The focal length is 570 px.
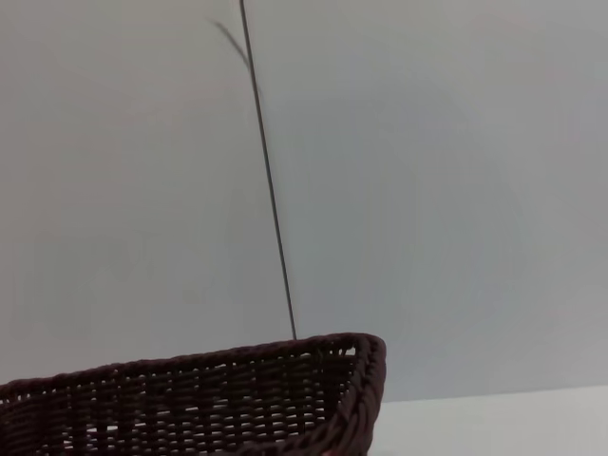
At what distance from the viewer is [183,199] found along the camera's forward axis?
0.604m

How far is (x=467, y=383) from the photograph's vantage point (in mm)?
570

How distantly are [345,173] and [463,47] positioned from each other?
160mm

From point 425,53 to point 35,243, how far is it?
45.8 centimetres

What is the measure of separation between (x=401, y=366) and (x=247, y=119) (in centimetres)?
29.4

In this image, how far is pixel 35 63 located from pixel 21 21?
0.153 ft

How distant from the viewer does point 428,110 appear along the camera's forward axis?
54.9 cm

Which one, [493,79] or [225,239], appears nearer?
[493,79]

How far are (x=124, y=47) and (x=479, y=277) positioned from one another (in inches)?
16.84

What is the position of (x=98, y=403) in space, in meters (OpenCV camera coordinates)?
(-0.153, 0.125, 0.418)

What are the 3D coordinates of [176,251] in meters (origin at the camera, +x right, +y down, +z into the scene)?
(-0.143, 0.023, 0.612)

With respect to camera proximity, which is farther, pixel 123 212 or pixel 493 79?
pixel 123 212

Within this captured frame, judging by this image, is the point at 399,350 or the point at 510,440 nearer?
the point at 510,440

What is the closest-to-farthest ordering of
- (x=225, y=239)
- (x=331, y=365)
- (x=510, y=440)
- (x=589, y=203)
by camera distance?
(x=331, y=365) → (x=510, y=440) → (x=589, y=203) → (x=225, y=239)

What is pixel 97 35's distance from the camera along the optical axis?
1.985ft

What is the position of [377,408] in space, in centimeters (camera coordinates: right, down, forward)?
(2.9, 7.7, 24.9)

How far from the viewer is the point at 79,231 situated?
62.9 centimetres

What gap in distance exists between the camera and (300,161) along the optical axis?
1.895 feet

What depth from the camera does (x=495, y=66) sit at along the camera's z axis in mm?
534

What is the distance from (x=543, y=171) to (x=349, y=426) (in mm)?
392

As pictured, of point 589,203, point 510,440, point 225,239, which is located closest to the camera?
point 510,440

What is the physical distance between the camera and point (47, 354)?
65.1 centimetres

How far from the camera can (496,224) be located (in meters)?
0.547
